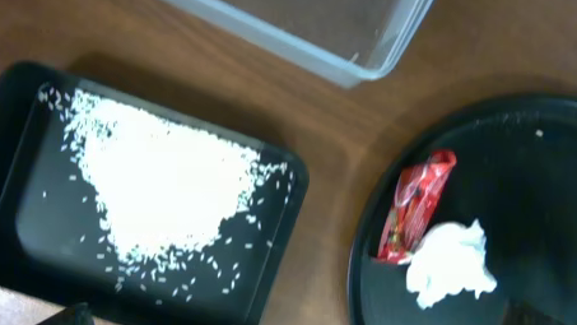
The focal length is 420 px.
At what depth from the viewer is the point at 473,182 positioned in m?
0.395

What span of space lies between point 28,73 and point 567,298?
1.784 ft

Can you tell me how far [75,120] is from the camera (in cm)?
38.1

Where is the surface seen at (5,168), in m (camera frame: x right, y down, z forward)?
(-0.252, 0.006, 0.373)

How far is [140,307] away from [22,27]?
27.8 cm

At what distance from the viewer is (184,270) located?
382mm

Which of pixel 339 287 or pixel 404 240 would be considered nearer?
pixel 404 240

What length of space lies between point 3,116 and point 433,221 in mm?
394

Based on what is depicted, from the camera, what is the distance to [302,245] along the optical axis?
39.0cm

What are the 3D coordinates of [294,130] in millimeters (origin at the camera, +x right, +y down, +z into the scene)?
(6, -30, 393)

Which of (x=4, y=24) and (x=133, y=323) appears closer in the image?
(x=133, y=323)

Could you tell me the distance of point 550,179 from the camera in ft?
1.307

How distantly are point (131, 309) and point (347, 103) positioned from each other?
10.82 inches

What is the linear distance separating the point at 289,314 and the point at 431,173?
18.5 cm

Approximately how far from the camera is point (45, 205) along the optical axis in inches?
14.89

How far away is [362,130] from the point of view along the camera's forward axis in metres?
0.396

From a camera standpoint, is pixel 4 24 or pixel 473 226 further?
pixel 4 24

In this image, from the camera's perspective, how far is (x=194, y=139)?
38.4cm

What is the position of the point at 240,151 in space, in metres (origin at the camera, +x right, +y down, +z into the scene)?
(-0.044, -0.010, 0.386)

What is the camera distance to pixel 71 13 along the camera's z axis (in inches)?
15.28

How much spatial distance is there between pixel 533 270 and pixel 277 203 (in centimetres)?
26.2
